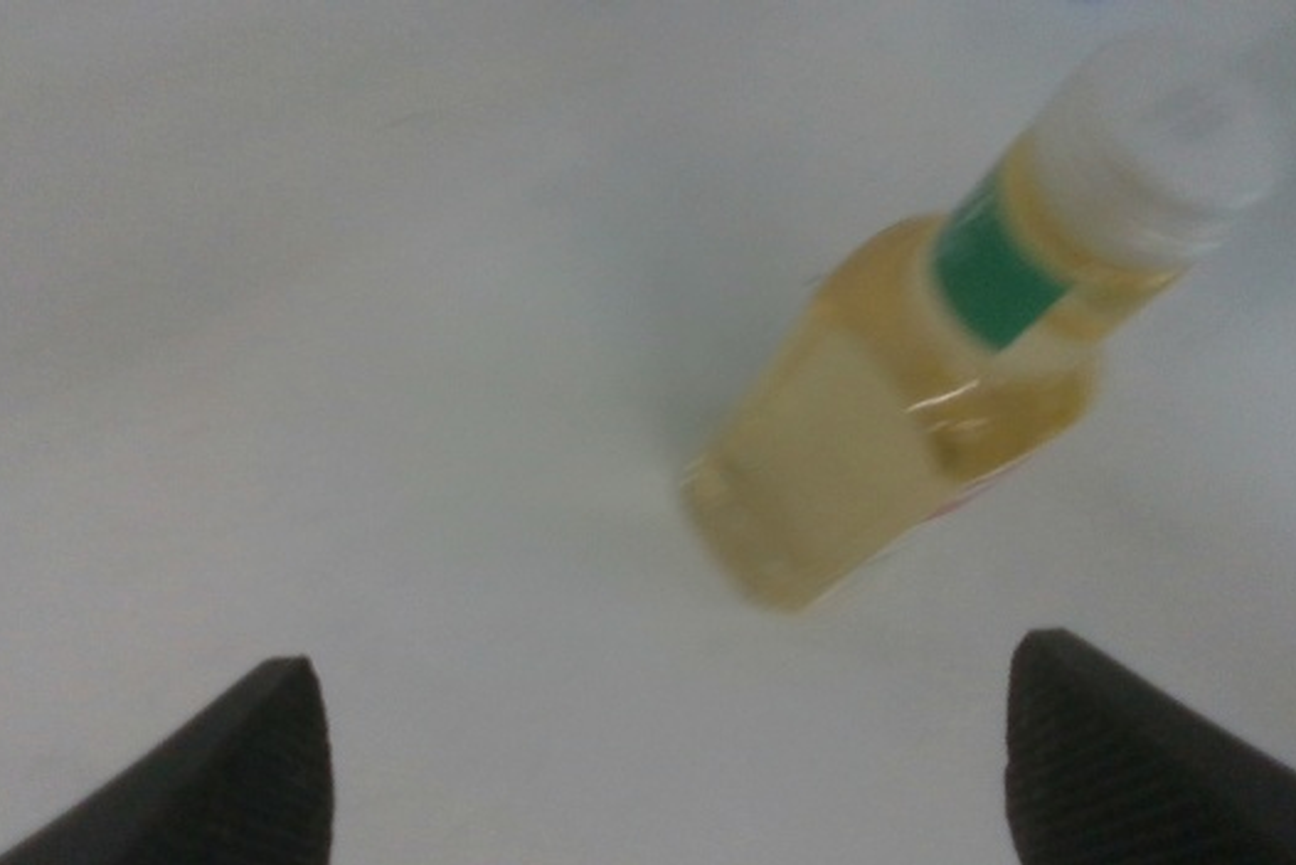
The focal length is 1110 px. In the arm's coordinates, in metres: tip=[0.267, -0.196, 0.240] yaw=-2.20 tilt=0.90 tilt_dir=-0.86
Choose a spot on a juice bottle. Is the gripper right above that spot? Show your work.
Juice bottle: pixel (922, 422)
Going straight down, the gripper lands: below the picture
Offset right in the picture ≈ 0.088 m
Offset up in the picture ≈ 0.097 m
Picture right, in the arm's axes = (cos(yaw), sin(yaw)) = (cos(-2.20), sin(-2.20)) = (-0.589, -0.808)
Picture up, in the arm's axes = (-sin(yaw), cos(yaw)) = (0.808, -0.589)
Move = offset right · picture right + offset up · picture up = 0.088 · (-0.589, -0.808) + 0.097 · (0.808, -0.589) = (0.027, -0.128) m
Target = tip + move = (0.267, -0.196) + (0.027, -0.128) = (0.294, -0.324) m
Distance to move = √(0.027² + (-0.128)²) = 0.131 m
Lined up (within 0.02 m)? 0.131 ≥ 0.02, so no
